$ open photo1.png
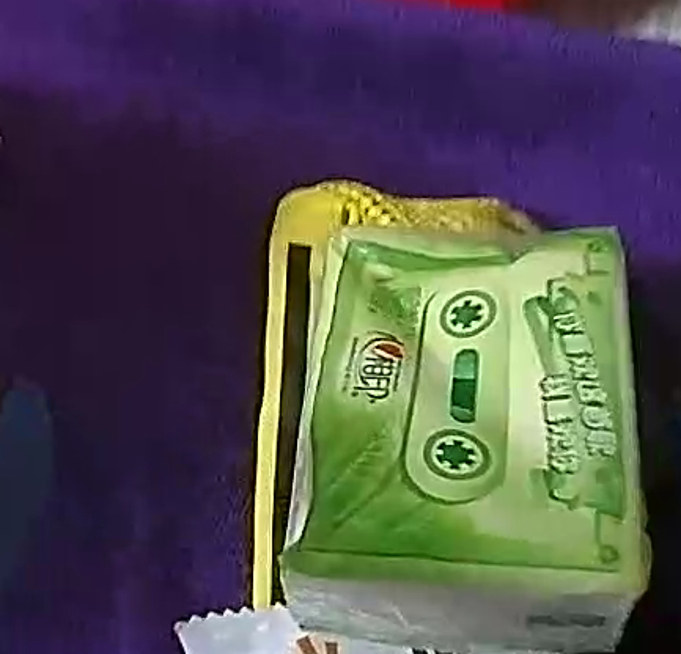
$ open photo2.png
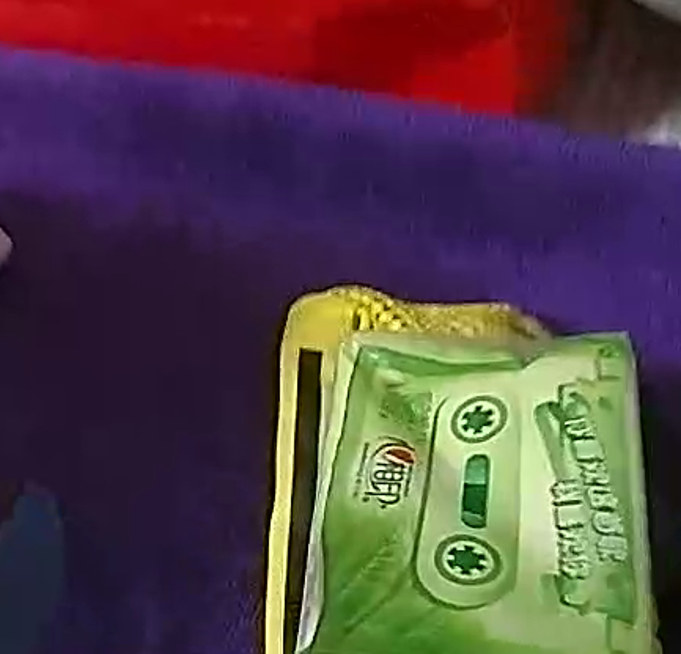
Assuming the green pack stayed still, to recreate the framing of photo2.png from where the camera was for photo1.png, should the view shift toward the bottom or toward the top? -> toward the top
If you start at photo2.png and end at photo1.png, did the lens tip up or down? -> down
